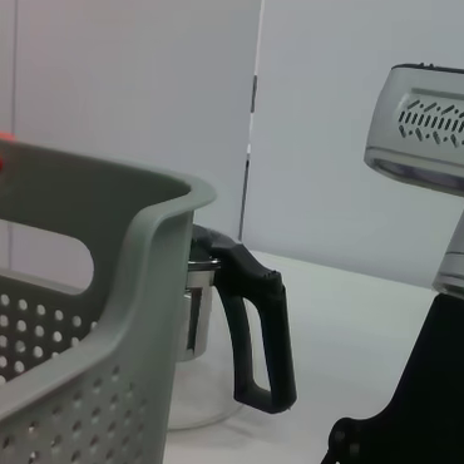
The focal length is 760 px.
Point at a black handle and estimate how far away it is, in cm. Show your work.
Position in the image: (243, 280)
Endpoints: (231, 239), (278, 411)
Size in pixels = √((278 − 231)² + (411 − 239)²) = 178 px
Real size ≈ 11.4 cm
Distance from the camera = focal length × real size / size in pixels = 760 × 11.4 / 178 = 48.7 cm
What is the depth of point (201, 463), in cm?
46.6
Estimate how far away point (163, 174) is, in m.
0.312
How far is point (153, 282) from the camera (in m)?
0.259
